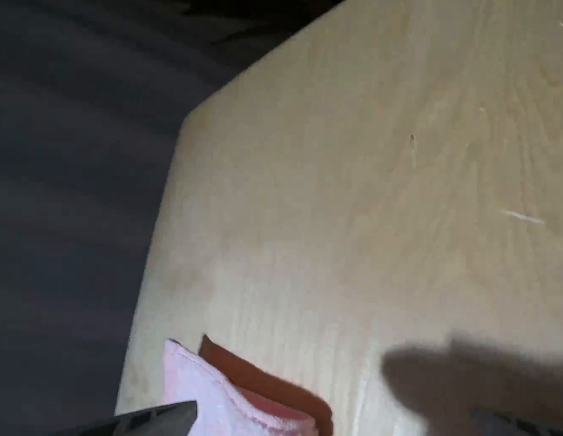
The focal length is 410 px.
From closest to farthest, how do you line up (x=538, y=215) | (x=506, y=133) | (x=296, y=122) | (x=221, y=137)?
(x=538, y=215)
(x=506, y=133)
(x=296, y=122)
(x=221, y=137)

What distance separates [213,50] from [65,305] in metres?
0.72

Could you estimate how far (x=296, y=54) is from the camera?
0.32 metres

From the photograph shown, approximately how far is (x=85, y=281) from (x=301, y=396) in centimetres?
88.2

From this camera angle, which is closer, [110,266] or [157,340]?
[157,340]

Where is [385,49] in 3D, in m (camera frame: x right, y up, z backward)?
(0.054, 0.091, -0.222)

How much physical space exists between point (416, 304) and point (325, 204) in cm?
8.9

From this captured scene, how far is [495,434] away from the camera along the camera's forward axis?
84 millimetres

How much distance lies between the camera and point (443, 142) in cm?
16.7

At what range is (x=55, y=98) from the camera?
92.5cm

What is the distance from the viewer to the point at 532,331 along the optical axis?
0.363 ft

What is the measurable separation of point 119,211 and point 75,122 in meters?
0.22

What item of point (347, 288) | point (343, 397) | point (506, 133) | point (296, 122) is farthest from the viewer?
point (296, 122)

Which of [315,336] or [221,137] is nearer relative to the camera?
[315,336]

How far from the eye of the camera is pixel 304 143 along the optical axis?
0.872 ft

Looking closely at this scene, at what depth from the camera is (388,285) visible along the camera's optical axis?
0.17 meters

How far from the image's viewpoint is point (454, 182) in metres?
0.16

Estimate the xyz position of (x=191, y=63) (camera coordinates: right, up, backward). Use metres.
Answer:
(-0.225, 0.387, -1.074)

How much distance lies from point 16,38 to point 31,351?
0.68 m

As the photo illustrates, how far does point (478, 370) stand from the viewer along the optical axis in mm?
121

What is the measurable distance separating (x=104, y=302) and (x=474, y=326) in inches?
38.48

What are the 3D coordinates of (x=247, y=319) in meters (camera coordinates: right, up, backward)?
(-0.024, -0.063, -0.260)

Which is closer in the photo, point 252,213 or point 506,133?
point 506,133
